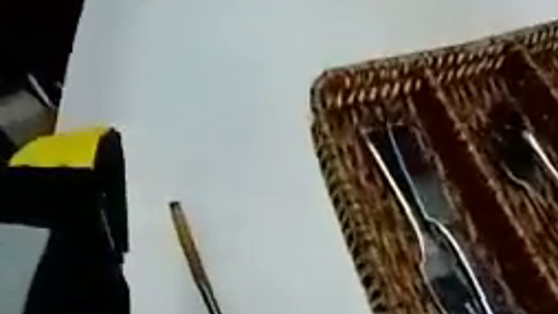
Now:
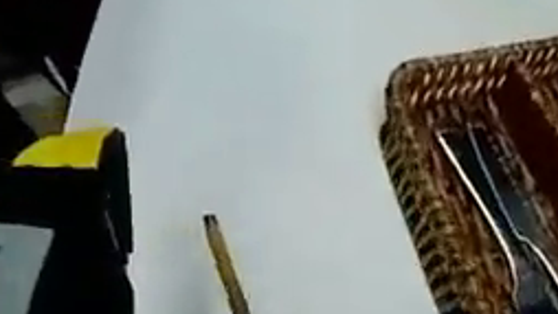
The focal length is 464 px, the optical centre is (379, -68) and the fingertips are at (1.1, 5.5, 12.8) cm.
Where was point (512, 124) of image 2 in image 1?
[428, 121]
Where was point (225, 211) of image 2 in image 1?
[186, 199]
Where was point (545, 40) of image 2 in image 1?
[454, 47]
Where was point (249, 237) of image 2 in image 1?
[208, 218]
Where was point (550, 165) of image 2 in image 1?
[455, 156]
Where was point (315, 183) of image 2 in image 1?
[258, 172]
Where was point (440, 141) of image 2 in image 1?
[363, 137]
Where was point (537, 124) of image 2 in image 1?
[443, 120]
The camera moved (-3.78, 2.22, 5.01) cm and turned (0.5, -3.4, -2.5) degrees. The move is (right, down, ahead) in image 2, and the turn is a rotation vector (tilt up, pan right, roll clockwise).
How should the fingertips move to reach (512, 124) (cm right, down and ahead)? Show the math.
Match in image 1: (428, 121)
Lens distortion: too large to triangulate
Depth by eye: about 27.1 cm
Right of the camera: about 8.5 cm
Down from the camera: about 12.3 cm
Offset = (right, down, depth) - fingertips = (8.5, 12.3, 27.1) - (1.1, 5.5, 12.8) = (7.4, 6.8, 14.3) cm
Would the fingertips close on that exact spot? no
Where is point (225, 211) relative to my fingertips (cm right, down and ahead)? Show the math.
Match in image 1: (186, 199)
Lens distortion: too large to triangulate
Depth by eye: about 21.0 cm
Right of the camera: about -8.5 cm
Down from the camera: about 15.3 cm
Offset = (right, down, depth) - fingertips = (-8.5, 15.3, 21.0) - (1.1, 5.5, 12.8) = (-9.6, 9.8, 8.2) cm
Would the fingertips close on that exact spot? no
